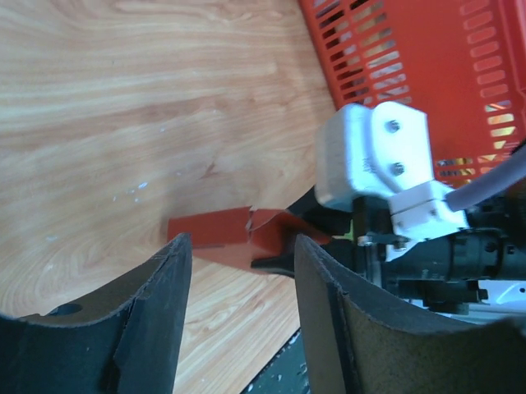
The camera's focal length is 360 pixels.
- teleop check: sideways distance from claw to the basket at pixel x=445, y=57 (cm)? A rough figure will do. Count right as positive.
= 23
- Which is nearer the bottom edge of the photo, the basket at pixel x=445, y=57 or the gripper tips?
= the gripper tips
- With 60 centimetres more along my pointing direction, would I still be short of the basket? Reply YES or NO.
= NO
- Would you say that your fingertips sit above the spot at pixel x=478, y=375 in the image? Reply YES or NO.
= YES
